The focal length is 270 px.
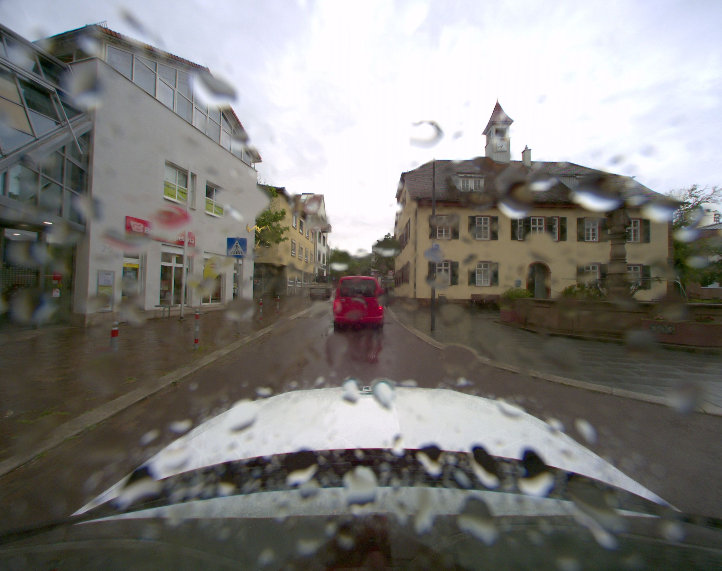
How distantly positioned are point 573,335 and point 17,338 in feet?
46.1

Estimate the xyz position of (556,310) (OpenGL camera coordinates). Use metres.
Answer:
(5.97, -0.83, -8.49)

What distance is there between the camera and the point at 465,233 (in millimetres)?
18153

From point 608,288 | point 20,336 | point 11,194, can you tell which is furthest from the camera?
point 608,288

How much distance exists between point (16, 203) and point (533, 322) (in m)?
14.7

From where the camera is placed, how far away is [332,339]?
24.4ft

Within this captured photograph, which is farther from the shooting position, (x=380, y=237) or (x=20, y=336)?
(x=380, y=237)

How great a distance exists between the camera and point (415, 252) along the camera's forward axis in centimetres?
1808

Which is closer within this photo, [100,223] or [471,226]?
[100,223]

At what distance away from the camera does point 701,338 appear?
6.09 metres

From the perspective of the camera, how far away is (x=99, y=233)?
8.91 metres

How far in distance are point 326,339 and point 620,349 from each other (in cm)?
801

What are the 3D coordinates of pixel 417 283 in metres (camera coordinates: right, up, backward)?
(3.47, 0.06, -18.11)

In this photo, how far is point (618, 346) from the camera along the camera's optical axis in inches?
258

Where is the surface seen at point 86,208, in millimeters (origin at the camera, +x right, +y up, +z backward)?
(-9114, 2437, -8806)

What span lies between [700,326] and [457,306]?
1192cm

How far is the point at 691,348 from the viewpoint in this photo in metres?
5.97

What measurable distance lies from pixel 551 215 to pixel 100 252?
23.4 m

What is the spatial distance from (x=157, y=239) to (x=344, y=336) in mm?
8731

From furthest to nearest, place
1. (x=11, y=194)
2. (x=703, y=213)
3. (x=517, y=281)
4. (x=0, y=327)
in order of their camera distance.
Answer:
1. (x=703, y=213)
2. (x=517, y=281)
3. (x=0, y=327)
4. (x=11, y=194)

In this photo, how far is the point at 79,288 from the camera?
8.77m

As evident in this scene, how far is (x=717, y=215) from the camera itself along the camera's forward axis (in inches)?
926

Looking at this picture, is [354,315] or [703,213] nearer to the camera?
[354,315]
